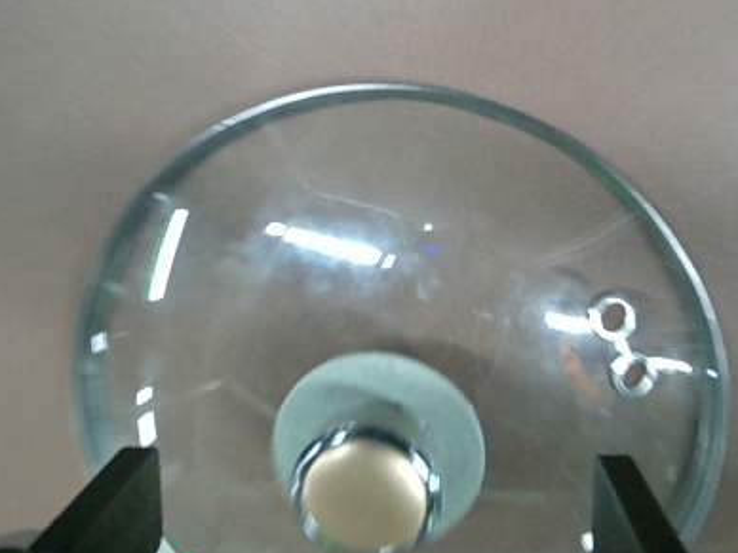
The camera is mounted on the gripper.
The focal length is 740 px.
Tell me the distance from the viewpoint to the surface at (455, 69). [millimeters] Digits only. 242
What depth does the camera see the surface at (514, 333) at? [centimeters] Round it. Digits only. 26
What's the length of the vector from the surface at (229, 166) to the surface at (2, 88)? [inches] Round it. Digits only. 3
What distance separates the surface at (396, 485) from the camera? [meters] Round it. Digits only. 0.22
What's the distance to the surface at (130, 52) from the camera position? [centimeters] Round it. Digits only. 26
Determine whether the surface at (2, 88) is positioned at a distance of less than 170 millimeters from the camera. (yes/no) no
